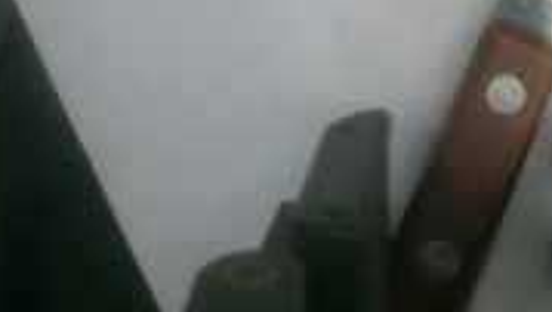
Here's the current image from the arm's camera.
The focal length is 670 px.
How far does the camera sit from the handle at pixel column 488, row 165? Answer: about 9.9 cm
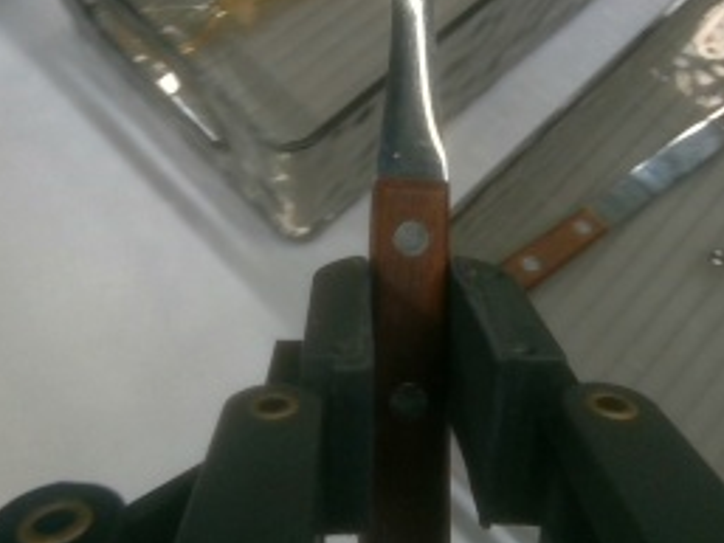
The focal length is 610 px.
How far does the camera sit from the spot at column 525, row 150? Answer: about 26.1 cm
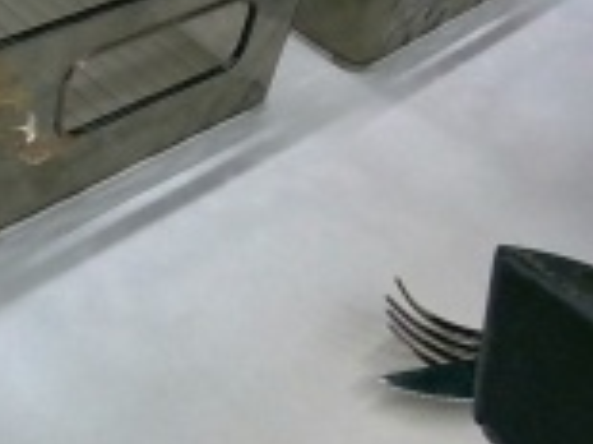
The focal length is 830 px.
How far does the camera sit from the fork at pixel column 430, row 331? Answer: about 28.0 cm
